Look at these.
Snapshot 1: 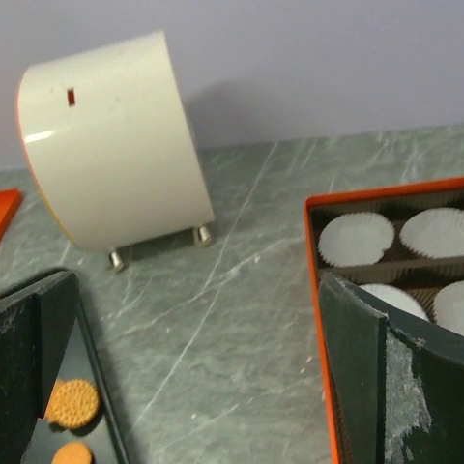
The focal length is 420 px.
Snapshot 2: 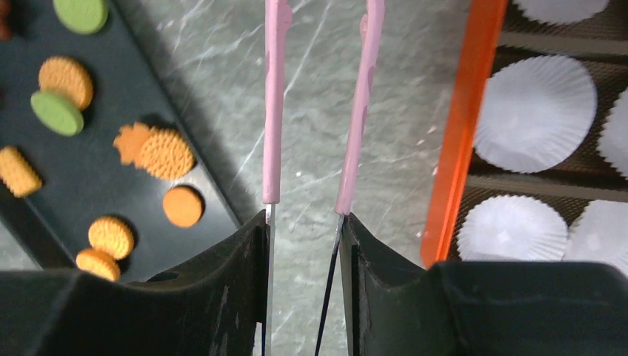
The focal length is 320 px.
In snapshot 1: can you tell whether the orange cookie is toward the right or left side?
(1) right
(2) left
(2) left
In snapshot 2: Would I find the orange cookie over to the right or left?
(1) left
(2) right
(1) left
